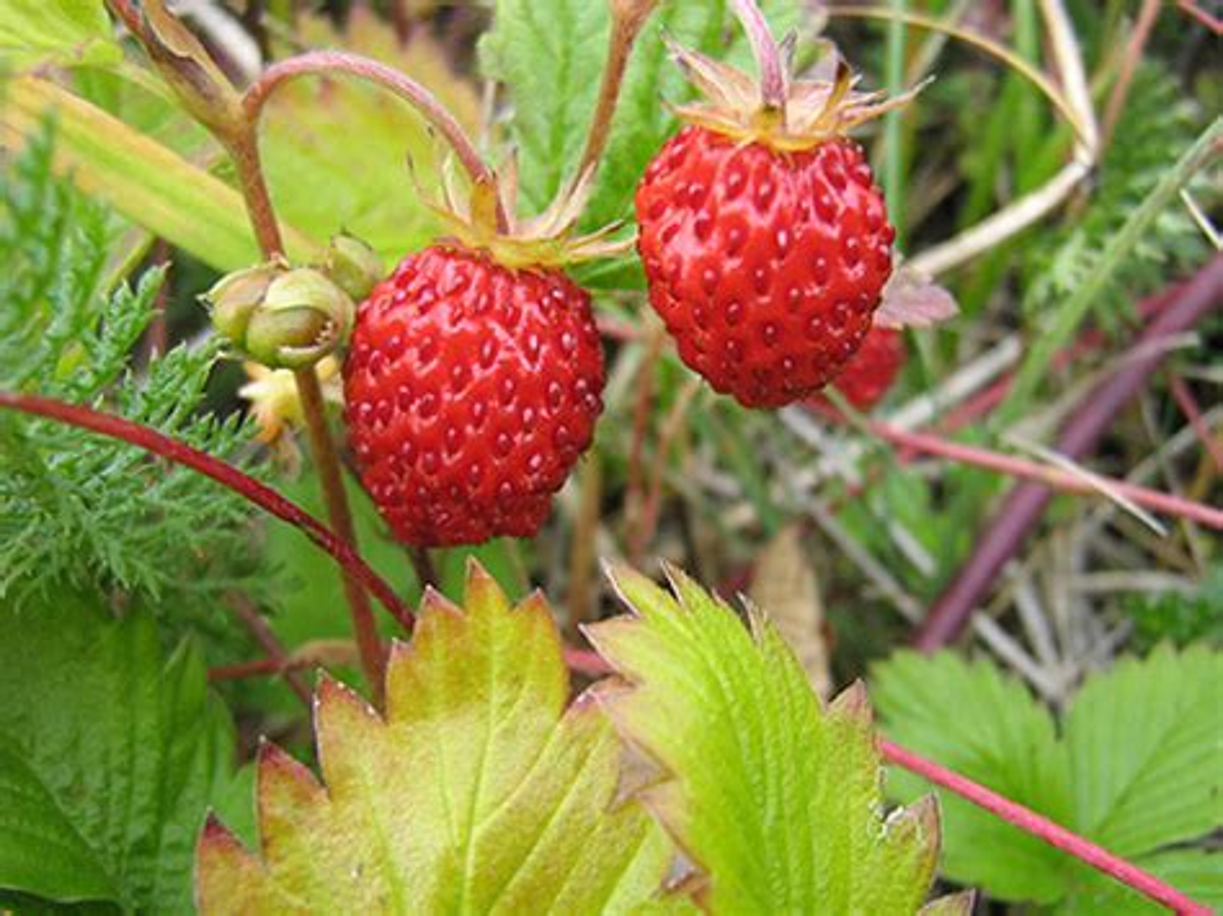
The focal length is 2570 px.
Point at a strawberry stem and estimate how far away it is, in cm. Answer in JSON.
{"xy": [388, 83], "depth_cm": 12.1}
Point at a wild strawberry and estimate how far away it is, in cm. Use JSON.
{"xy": [765, 230], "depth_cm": 11.8}
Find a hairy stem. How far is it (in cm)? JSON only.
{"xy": [310, 406], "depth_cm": 12.7}
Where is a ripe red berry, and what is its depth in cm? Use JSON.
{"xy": [470, 396], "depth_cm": 12.1}
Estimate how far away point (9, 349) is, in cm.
10.8
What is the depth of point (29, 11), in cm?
12.4
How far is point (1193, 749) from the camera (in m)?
0.15
